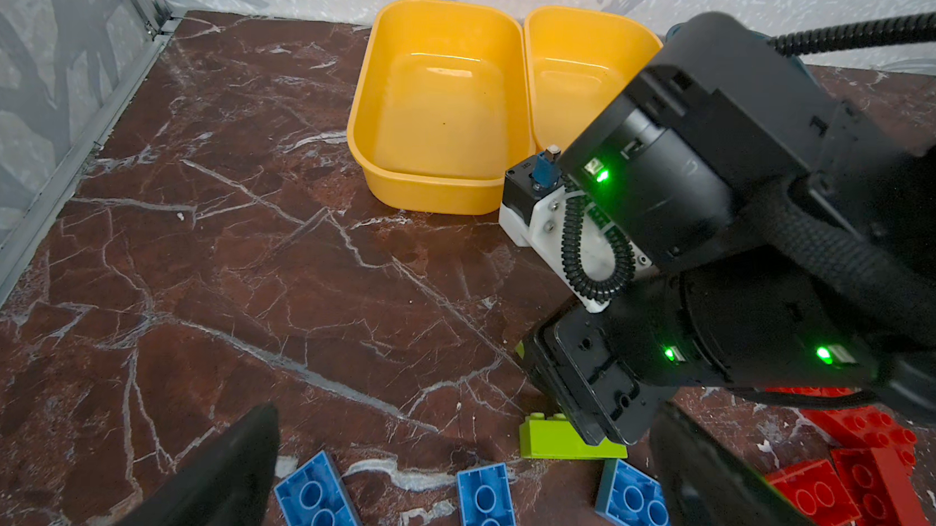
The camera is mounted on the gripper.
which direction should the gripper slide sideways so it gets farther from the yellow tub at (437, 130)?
right
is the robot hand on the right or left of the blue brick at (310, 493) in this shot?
right
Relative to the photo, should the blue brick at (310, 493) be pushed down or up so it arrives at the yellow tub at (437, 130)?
up
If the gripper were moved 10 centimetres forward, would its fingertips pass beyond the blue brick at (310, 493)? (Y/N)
Y
